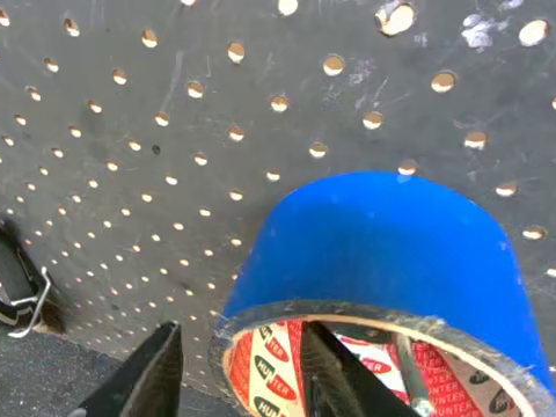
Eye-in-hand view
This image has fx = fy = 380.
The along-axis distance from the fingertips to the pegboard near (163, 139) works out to five centimetres.
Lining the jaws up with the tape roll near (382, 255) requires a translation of three centimetres right and three centimetres up.
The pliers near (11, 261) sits nineteen centimetres from the gripper's fingertips.
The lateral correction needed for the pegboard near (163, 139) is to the left.
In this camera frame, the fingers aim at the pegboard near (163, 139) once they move up.
